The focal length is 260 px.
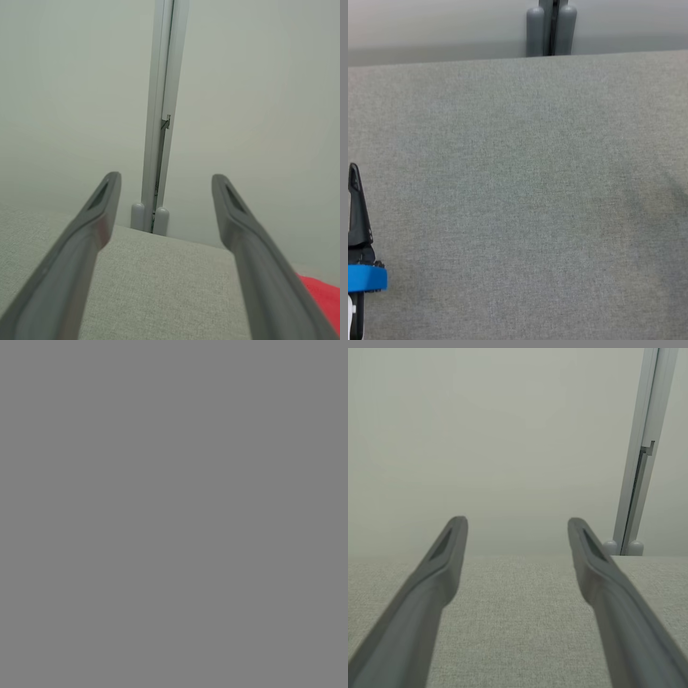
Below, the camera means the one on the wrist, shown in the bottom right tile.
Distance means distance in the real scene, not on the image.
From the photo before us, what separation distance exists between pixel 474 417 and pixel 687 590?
505 millimetres

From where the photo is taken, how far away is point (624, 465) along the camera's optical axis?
0.612 metres

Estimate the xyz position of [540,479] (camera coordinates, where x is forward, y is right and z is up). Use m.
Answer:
(0.629, 0.055, 0.092)

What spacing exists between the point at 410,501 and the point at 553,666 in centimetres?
54.9

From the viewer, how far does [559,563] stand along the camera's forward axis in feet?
1.271

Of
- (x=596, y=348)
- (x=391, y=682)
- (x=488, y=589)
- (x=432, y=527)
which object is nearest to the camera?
(x=391, y=682)

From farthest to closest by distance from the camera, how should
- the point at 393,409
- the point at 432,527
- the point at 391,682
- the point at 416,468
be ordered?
1. the point at 432,527
2. the point at 416,468
3. the point at 393,409
4. the point at 391,682

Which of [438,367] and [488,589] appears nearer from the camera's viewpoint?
[488,589]

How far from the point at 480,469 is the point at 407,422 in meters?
0.189

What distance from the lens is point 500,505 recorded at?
25.94 inches

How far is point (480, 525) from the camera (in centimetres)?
68.1

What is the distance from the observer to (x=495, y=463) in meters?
0.616

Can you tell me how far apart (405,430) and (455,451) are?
0.119 m

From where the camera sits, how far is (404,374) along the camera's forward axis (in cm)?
54.0

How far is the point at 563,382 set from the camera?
542 mm

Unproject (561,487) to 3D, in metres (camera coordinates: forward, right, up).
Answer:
(0.636, 0.108, 0.074)

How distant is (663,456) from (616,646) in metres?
0.649

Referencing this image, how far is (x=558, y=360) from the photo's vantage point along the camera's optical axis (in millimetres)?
525

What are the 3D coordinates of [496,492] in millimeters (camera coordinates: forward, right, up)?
(645, -53, 61)

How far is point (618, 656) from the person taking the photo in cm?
6.2

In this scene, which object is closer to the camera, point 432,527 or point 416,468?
point 416,468

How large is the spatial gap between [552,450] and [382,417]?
38.7 centimetres

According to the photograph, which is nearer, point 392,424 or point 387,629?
point 387,629
